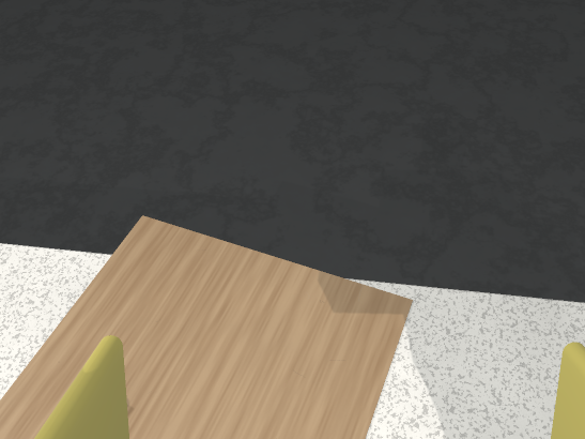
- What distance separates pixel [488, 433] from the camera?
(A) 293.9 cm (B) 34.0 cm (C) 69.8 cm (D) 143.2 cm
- B
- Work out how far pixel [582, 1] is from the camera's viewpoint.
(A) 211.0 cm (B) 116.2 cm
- A
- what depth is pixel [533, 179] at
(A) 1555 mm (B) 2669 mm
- A
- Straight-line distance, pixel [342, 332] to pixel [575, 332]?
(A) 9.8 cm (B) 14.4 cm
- B
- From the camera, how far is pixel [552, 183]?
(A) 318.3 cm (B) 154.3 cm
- B
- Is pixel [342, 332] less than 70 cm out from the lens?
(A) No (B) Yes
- B
